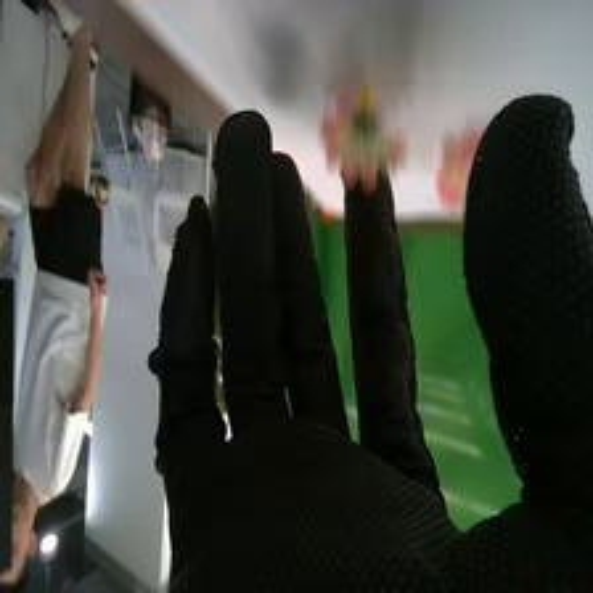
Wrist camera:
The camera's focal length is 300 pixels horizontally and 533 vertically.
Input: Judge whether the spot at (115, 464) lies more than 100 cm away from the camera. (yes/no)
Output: Yes.
